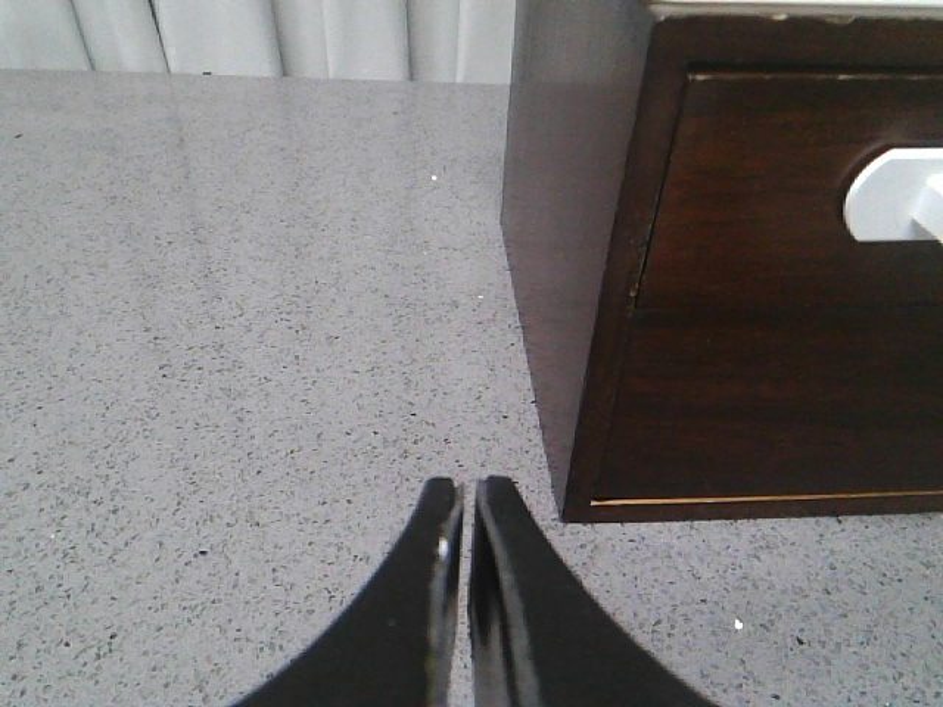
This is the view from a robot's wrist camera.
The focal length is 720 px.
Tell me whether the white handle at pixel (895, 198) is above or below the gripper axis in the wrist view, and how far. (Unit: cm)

Go 3.2 centimeters up.

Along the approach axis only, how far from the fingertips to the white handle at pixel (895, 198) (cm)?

11.2 centimeters from the fingertips.

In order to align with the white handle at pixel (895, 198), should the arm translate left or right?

Right, as far as I can tell.

